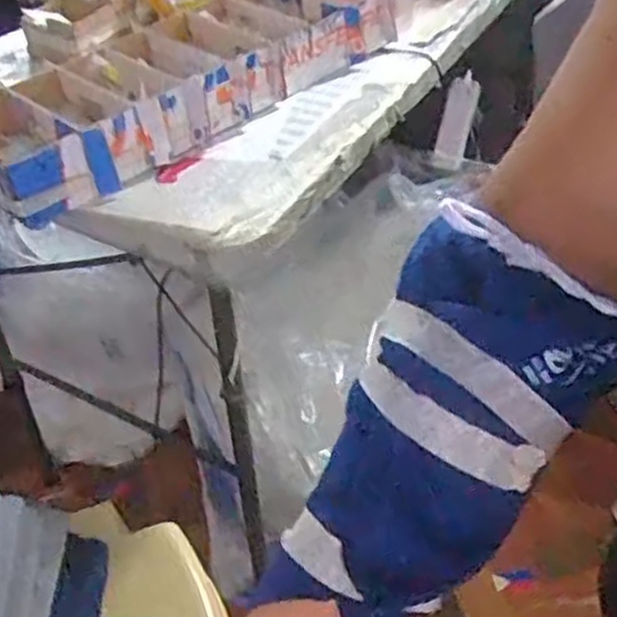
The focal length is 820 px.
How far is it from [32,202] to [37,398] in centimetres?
73.2

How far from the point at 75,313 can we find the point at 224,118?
53.7cm

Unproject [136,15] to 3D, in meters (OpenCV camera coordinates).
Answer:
(-0.239, -0.408, 1.121)

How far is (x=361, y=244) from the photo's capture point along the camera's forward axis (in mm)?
1164

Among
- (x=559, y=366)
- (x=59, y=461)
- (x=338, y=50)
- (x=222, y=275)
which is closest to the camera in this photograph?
(x=559, y=366)

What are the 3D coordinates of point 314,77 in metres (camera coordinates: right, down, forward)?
(0.008, -0.299, 1.047)

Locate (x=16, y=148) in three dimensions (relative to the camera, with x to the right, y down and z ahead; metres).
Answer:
(-0.327, -0.180, 0.904)

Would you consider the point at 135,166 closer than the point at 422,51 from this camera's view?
Yes

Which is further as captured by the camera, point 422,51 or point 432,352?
point 422,51

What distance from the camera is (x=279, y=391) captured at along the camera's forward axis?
108.1 cm

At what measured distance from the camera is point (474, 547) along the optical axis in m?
0.350

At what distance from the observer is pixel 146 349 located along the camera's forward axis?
1.441m

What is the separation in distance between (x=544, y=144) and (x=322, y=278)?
0.816 meters

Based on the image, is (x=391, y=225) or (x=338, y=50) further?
(x=391, y=225)

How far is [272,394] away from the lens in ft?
3.541

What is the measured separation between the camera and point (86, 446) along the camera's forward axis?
1.565 meters

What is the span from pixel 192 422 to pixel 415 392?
1156 mm

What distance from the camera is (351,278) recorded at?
3.765ft

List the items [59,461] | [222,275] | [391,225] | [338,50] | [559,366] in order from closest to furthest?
[559,366], [222,275], [338,50], [391,225], [59,461]

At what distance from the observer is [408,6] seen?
112.1cm

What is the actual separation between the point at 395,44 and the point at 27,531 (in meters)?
0.768

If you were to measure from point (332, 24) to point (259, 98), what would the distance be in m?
0.153

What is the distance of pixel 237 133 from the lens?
3.178ft
